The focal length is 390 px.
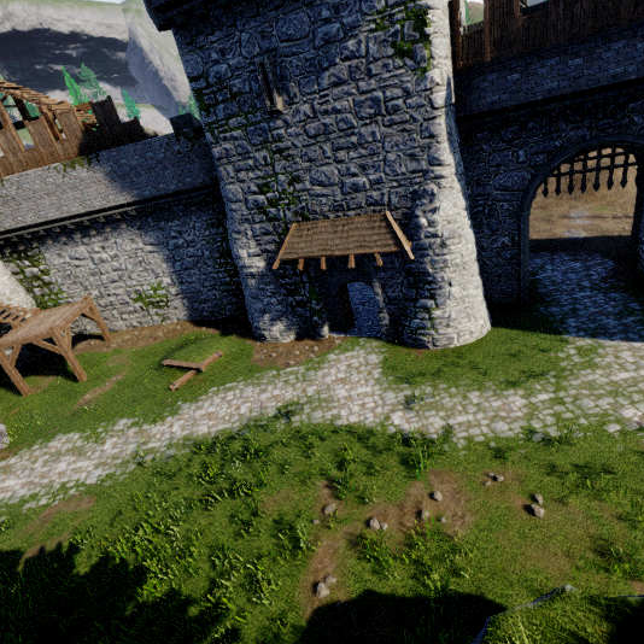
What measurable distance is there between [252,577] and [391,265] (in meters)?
11.8

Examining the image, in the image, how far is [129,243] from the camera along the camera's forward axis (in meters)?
22.0

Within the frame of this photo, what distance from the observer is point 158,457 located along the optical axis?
14.2 m

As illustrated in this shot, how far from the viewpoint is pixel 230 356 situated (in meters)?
19.7

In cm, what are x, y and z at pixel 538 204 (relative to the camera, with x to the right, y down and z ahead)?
(1734, -941, 3045)

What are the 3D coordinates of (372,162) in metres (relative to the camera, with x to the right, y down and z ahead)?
(1.89, -5.99, 14.34)

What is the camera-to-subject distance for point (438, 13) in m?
11.7

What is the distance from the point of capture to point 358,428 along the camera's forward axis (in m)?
13.2

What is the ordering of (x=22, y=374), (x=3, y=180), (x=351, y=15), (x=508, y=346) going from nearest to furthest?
(x=351, y=15) < (x=508, y=346) < (x=3, y=180) < (x=22, y=374)

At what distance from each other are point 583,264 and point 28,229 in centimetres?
3059

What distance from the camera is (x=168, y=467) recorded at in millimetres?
13674

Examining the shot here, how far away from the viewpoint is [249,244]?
18327 mm

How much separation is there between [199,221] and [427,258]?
12.6 m

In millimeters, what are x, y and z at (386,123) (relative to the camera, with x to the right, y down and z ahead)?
(2291, -7004, 13492)

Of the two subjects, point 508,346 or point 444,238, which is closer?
point 444,238

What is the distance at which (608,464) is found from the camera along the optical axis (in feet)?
32.7

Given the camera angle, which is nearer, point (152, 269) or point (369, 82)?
point (369, 82)

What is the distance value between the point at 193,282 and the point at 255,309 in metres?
5.27

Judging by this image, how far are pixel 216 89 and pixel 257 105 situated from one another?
1878 millimetres

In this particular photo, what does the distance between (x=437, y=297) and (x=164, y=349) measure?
1530 centimetres

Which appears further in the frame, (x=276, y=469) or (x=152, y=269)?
(x=152, y=269)

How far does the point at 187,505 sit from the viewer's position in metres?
12.0

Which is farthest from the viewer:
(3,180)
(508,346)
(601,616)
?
(3,180)
